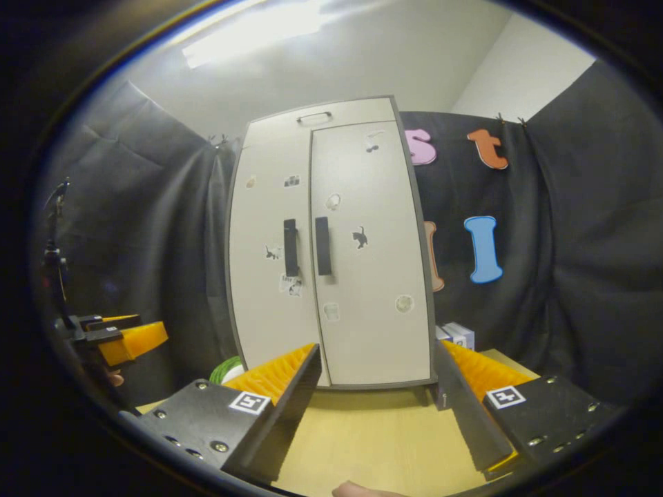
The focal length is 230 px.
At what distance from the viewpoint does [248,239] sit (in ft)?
1.867

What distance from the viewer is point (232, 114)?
163.7cm

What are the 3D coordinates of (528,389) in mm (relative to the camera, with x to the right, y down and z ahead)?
(79, 70, 46)

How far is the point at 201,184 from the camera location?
1.005 m

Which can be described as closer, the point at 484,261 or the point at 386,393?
the point at 386,393

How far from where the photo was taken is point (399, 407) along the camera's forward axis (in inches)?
17.28

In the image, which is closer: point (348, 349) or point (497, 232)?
point (348, 349)

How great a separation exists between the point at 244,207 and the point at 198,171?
2.342 ft

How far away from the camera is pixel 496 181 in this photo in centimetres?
78.0

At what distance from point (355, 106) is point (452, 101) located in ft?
6.820

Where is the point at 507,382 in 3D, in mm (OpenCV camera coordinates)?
(83, 77, 64)

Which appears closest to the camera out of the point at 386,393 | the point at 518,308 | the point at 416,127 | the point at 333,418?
the point at 333,418

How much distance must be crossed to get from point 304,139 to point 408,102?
6.798 feet

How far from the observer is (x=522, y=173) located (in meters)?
0.730

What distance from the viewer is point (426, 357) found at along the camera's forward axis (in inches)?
17.36

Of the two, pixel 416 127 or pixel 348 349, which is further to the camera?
pixel 416 127

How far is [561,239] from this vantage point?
599 millimetres

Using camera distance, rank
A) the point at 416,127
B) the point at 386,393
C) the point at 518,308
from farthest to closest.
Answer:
the point at 416,127, the point at 518,308, the point at 386,393

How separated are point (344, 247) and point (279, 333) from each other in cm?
29.6

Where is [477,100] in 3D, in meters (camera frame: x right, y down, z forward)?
(1.192, -1.548, 1.216)

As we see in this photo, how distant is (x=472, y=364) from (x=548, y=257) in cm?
109.2

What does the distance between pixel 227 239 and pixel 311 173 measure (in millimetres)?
307

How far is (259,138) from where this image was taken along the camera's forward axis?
0.651 m
